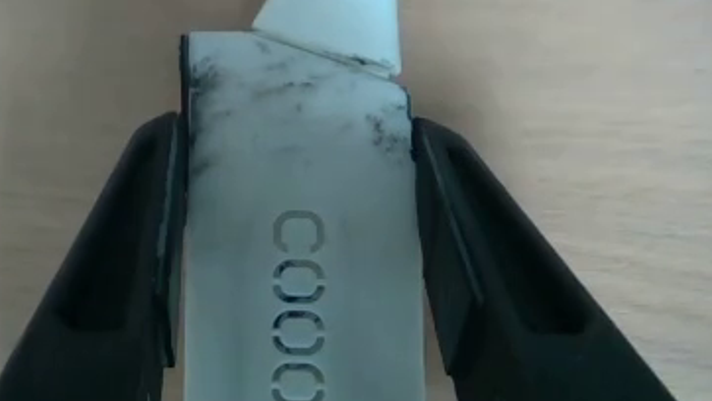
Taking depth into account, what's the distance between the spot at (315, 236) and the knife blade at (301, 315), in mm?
14 millimeters.

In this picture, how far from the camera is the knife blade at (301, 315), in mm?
118 millimeters.

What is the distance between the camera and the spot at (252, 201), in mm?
118 millimeters.

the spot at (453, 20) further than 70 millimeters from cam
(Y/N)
Y.

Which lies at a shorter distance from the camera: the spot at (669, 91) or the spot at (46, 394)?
The spot at (46, 394).

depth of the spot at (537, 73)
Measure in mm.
161 millimeters.

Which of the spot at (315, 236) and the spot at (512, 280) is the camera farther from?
The spot at (315, 236).

